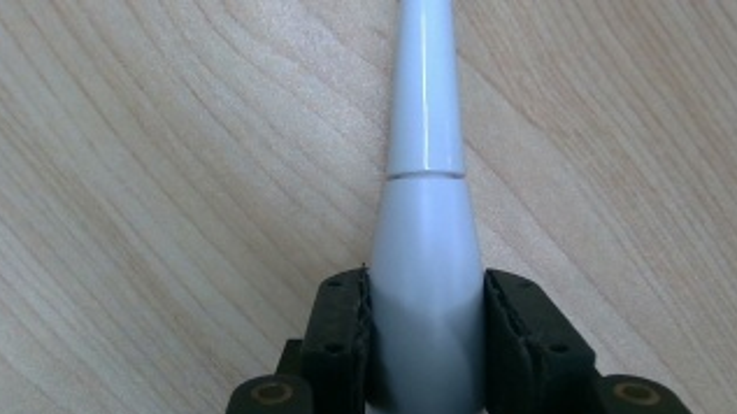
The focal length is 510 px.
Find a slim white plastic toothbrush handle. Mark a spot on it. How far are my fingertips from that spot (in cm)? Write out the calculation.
Where the fingertips would meet: at (422, 317), depth: about 11.2 cm
Slim white plastic toothbrush handle: at (421, 233), depth: about 8.7 cm
Forward = object depth - fingertip depth = 8.7 - 11.2 = -2.5 cm
Right of the fingertips: about -0.2 cm
Down from the fingertips: about -1.6 cm
Distance = sqrt(forward^2 + right^2 + down^2) = sqrt((-2.5)^2 + (-0.2)^2 + (-1.6)^2) = 3.0 cm
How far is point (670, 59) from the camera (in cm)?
11.2
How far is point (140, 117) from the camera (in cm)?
10.8
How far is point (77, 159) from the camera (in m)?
0.108
